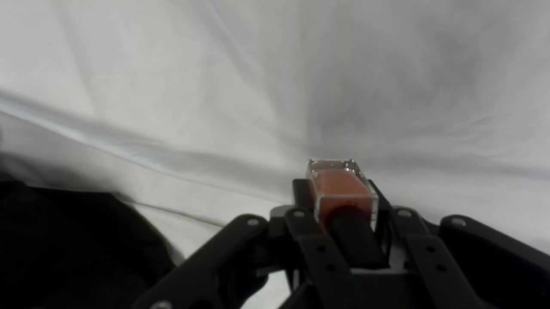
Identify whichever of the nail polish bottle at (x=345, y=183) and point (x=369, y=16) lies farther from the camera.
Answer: point (x=369, y=16)
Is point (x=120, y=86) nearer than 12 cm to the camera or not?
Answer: no
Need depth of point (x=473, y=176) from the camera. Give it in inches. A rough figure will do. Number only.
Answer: 10
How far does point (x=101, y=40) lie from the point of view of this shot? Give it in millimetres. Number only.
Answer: 226
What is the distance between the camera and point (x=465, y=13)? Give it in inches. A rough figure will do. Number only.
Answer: 8
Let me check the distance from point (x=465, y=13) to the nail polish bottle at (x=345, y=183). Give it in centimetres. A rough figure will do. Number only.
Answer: 15
